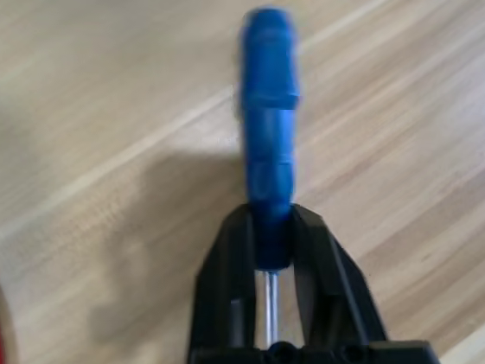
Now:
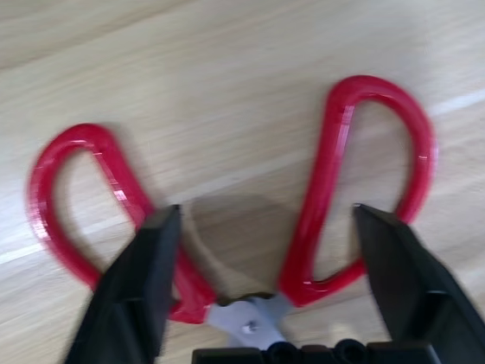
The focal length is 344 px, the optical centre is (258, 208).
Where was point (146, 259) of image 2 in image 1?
on the gripper
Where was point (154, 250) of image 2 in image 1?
on the gripper
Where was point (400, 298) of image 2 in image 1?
on the gripper
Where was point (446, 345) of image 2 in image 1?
on the gripper
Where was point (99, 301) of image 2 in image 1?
on the gripper
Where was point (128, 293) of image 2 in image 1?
on the gripper
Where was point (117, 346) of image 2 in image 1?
on the gripper
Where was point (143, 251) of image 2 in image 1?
on the gripper
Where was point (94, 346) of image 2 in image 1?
on the gripper
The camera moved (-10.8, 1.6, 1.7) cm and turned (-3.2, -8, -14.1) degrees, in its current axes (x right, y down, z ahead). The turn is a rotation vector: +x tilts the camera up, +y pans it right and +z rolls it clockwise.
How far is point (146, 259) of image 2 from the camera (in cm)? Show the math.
In image 1: it moves with the camera, so can't triangulate
Estimated depth ≈ 8.9 cm
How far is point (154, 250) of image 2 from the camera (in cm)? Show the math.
In image 1: it moves with the camera, so can't triangulate
Estimated depth ≈ 9.2 cm
